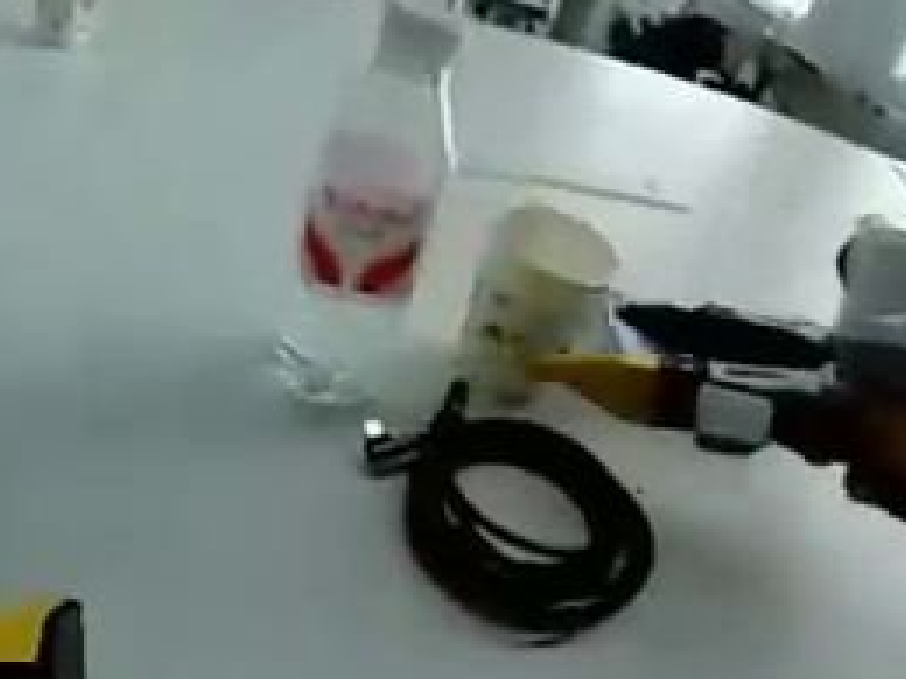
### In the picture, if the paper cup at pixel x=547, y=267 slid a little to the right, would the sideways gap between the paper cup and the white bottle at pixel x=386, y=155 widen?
yes

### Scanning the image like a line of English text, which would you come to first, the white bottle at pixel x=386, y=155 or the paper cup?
the white bottle

